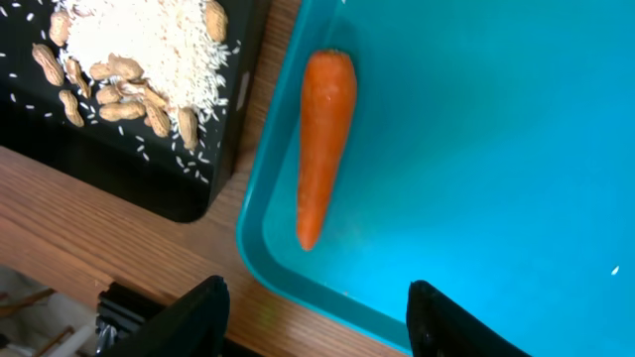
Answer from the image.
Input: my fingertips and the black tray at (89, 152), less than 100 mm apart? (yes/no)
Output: No.
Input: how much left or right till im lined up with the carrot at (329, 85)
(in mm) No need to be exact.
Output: About 7 mm to the right, I think.
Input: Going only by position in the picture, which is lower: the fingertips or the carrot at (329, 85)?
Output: The fingertips are lower in the picture.
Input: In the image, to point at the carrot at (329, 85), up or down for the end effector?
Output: Up.
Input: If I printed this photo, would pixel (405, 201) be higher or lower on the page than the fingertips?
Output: In the photo, pixel (405, 201) appears higher than the fingertips.
